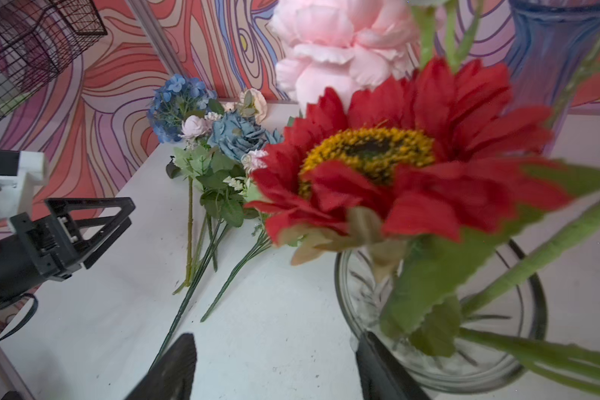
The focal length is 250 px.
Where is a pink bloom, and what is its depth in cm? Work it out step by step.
Pixel: (341, 23)
Edge pixels: (283, 44), (415, 36)
Apparent size = √((415 - 283)² + (44 - 36)²) = 132 px
True size ≈ 5.6 cm
Distance = focal length × true size / apparent size = 250 × 5.6 / 132 = 10.6 cm
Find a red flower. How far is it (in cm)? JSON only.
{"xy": [419, 157], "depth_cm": 8.6}
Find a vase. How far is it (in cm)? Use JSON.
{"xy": [480, 368], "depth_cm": 11.4}
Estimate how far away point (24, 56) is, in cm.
48.6
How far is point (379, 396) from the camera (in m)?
0.079
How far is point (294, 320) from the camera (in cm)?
35.1
